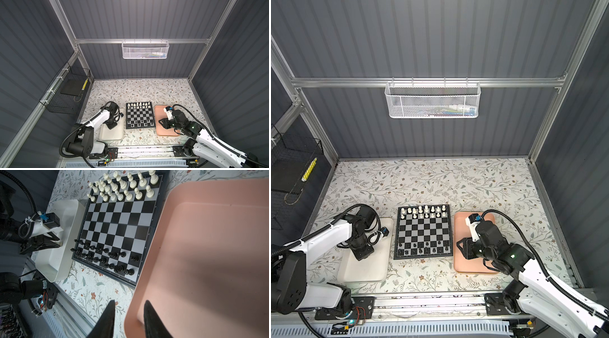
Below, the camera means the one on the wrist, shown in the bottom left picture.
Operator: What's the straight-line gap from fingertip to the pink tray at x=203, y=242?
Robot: 16 cm.
